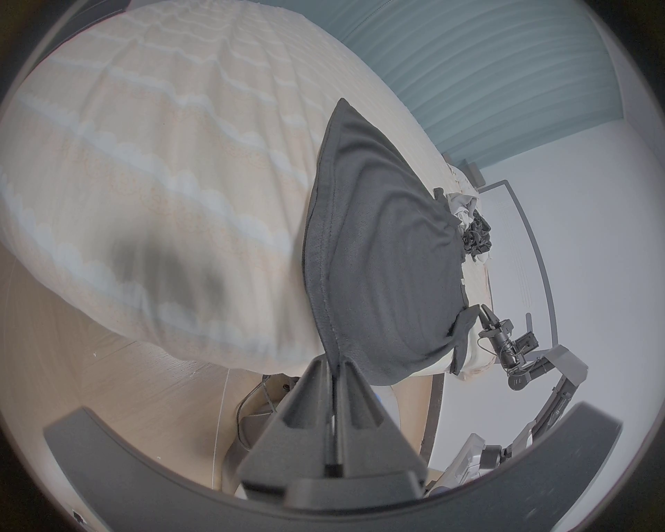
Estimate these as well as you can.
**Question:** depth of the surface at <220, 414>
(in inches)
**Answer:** Roughly 14 in from the viewpoint.

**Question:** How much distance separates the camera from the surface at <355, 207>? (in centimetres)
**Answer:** Looks like 20 cm.

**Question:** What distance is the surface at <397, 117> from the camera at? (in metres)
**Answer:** It's 0.55 m away.

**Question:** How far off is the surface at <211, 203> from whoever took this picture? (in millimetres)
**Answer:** Depth: 102 mm.

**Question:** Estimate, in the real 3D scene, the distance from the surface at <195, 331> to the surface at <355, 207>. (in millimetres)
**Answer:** My estimate is 190 mm.

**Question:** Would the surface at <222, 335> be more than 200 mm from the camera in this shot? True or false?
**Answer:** False.

